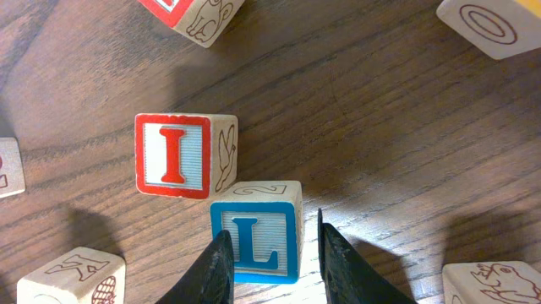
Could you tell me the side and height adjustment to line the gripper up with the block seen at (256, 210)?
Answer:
4 millimeters to the left, then 15 millimeters up
